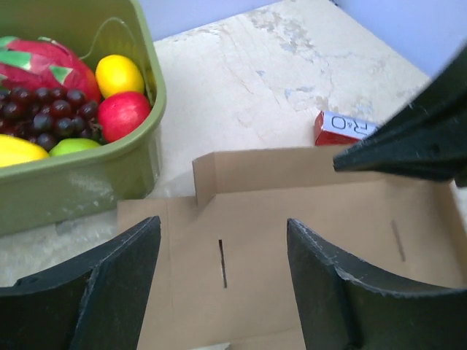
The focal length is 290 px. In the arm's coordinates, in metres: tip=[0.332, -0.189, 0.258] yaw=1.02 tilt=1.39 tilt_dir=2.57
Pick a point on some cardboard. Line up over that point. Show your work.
Cardboard: at (222, 289)
Spot straight below the gripper: (206, 297)
Error right in the image ~ 0.020 m
Error up in the image ~ 0.009 m
Image right, in the arm's axes = (cos(yaw), sin(yaw)) = (cos(1.02), sin(1.02)) = (0.523, 0.852)
Image up, in the arm's axes = (-sin(yaw), cos(yaw)) = (-0.852, 0.523)
Move = error right * image right + error up * image up = 0.020 * (0.523, 0.852) + 0.009 * (-0.852, 0.523) = (0.003, 0.022) m
Target = tip + move = (0.332, -0.189) + (0.003, 0.022) = (0.335, -0.167) m
Distance to move = sqrt(0.003**2 + 0.022**2) = 0.022 m
Already lined up (within 0.02 m)? 0.022 >= 0.02, so no
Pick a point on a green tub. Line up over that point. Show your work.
Green tub: at (59, 189)
Spot straight below the gripper: (206, 297)
Error right in the image ~ -0.153 m
Error up in the image ~ 0.080 m
Image right, in the arm's axes = (cos(yaw), sin(yaw)) = (cos(1.02), sin(1.02)) = (0.523, 0.852)
Image up, in the arm's axes = (-sin(yaw), cos(yaw)) = (-0.852, 0.523)
Move = error right * image right + error up * image up = -0.153 * (0.523, 0.852) + 0.080 * (-0.852, 0.523) = (-0.148, -0.089) m
Target = tip + move = (0.332, -0.189) + (-0.148, -0.089) = (0.184, -0.278) m
Distance to move = sqrt((-0.148)**2 + (-0.089)**2) = 0.173 m
Already lined up (within 0.02 m)? 0.173 >= 0.02, so no
